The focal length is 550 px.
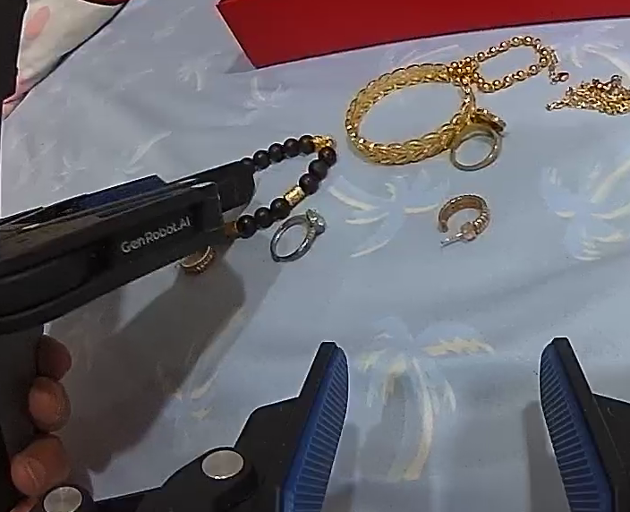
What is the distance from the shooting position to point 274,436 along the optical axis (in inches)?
3.72

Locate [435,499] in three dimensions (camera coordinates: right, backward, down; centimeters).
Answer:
(2.9, -13.5, 6.5)

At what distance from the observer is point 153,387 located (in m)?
0.21

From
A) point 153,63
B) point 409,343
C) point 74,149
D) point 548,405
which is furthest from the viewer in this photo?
point 153,63

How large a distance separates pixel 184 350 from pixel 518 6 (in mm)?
213

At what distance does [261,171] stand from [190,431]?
0.409ft

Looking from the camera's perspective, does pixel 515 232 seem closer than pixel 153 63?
Yes

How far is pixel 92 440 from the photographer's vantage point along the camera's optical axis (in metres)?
0.21

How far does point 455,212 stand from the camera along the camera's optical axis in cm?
19.0

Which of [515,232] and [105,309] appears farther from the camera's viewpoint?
[105,309]

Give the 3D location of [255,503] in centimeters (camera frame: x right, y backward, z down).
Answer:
(-1.1, -7.9, 3.7)

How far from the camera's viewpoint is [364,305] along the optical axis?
0.18m

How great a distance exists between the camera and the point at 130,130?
36.1cm

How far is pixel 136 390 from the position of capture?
0.698 feet

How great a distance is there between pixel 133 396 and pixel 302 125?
14.8 cm

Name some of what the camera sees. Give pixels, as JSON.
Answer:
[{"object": "silver ring", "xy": [297, 234]}]

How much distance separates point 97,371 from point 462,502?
0.17 metres

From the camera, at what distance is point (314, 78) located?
291 millimetres
